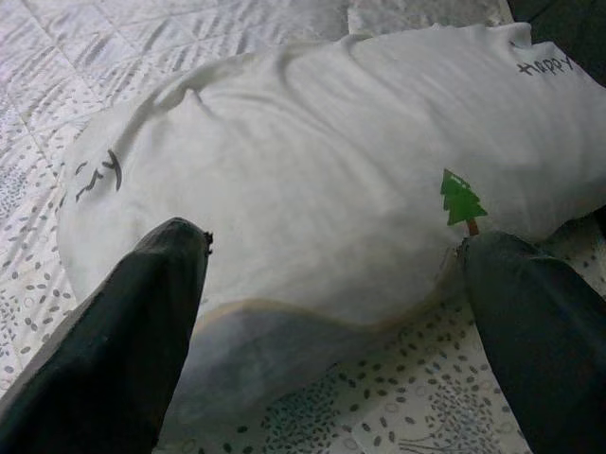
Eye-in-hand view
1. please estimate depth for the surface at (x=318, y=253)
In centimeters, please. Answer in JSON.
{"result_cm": 26}
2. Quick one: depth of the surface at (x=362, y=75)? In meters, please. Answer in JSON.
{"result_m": 0.35}
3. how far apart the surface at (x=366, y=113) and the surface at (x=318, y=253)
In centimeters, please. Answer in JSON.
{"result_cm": 13}
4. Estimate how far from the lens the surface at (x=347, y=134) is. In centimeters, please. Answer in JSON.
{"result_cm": 31}
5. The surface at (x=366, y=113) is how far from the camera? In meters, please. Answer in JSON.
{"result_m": 0.32}
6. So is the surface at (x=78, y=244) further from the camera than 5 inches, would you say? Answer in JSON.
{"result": true}
